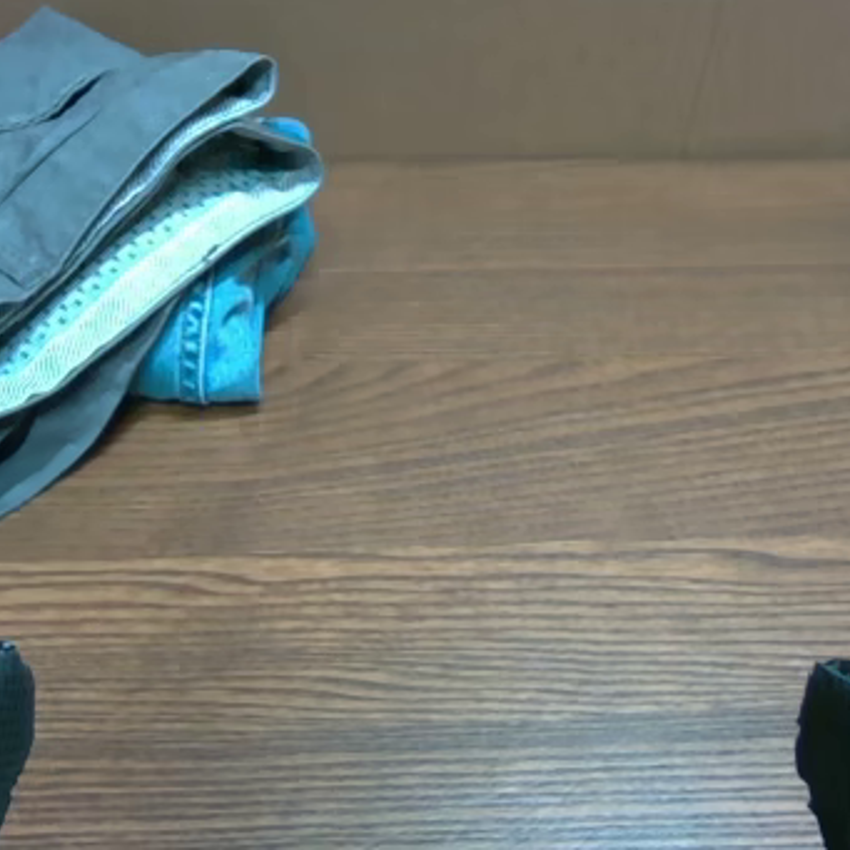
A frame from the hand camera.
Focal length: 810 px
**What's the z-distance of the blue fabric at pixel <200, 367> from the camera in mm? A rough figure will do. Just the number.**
361

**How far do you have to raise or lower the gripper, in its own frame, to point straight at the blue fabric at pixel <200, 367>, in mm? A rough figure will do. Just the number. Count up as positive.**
-72

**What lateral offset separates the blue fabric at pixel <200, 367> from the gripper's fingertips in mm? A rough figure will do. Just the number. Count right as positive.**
-99

